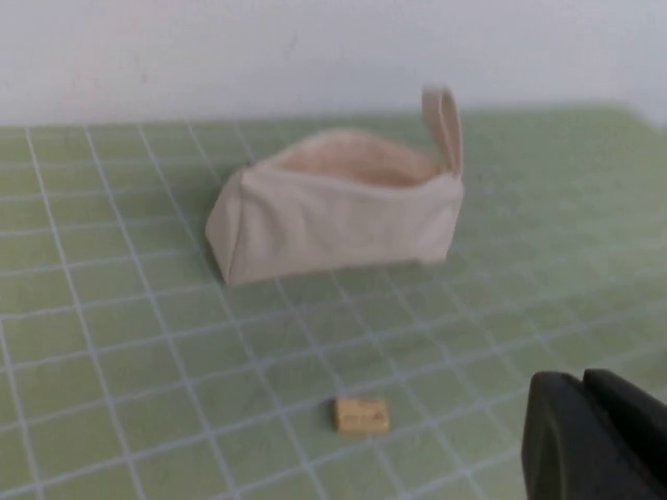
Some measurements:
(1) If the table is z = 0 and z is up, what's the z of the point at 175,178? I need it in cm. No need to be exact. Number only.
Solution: 0
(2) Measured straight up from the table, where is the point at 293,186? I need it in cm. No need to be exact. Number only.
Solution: 10
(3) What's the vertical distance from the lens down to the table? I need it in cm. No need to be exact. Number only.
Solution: 34
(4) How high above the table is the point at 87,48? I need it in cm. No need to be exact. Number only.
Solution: 7
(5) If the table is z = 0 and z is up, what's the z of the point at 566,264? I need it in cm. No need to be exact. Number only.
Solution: 0
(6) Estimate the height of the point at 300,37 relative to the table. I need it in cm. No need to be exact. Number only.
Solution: 9
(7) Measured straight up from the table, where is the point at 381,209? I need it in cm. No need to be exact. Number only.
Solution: 9
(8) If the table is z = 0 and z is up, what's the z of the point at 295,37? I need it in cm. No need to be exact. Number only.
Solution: 9
